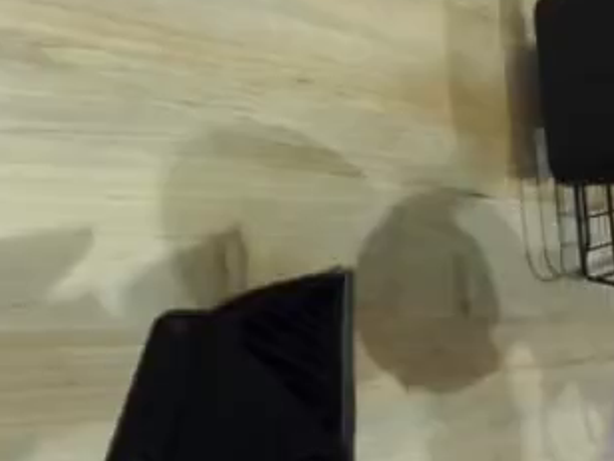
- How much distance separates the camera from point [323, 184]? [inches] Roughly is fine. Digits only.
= 18
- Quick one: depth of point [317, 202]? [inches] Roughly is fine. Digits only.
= 18
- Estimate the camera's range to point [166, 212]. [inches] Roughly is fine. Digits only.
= 15
